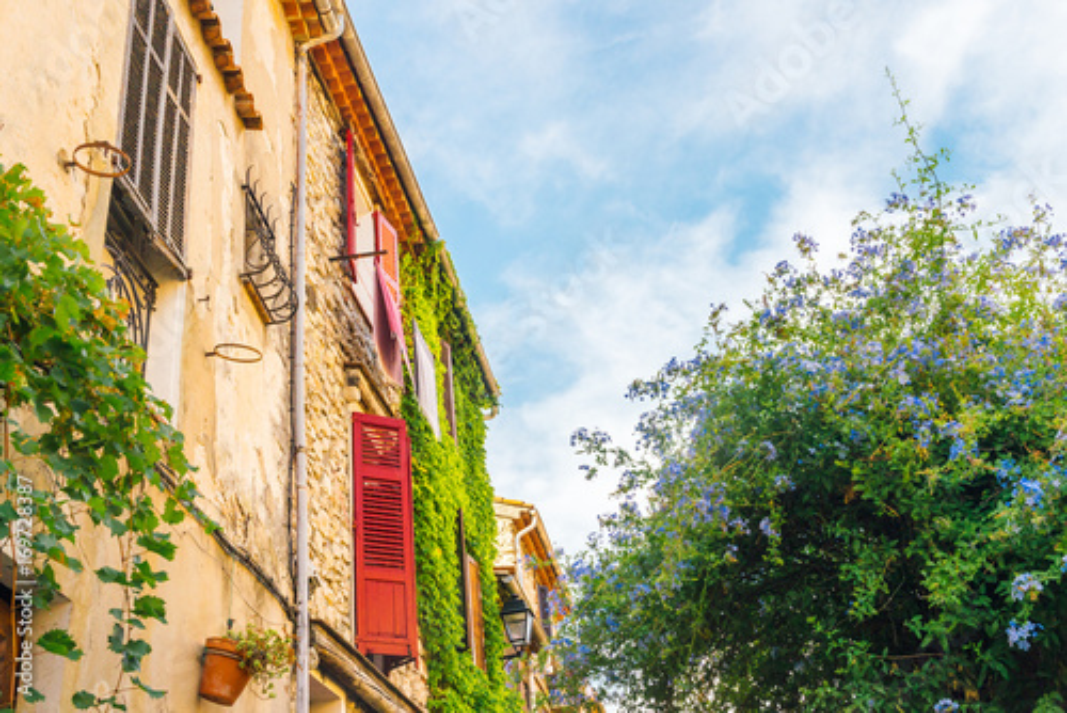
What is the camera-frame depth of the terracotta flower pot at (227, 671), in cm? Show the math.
Opposite edges: (225, 637), (225, 706)
Physical size parallel to the image plane ≈ 31.4 cm
Size in pixels = 706 − 637 = 69 px
Focal length ≈ 1110 px
Depth = focal length × physical size / size in pixels = 1110 × 31.4 / 69 = 505.1 cm
